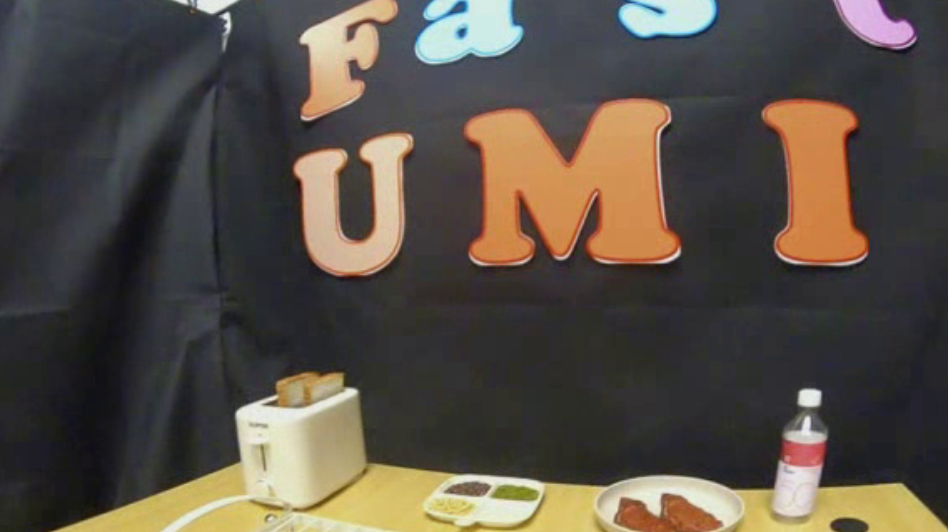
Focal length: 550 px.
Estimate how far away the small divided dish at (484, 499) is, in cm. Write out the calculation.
Actual span ≈ 15.3 cm
Edge pixels: (423, 501), (541, 501)
Span in the image = 541 − 423 = 118 px
Distance = focal length × actual span / span in the image = 550 × 15.3 / 118 = 71.3 cm
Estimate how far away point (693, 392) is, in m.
0.748
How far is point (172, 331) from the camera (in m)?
1.078
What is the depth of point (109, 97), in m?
0.929
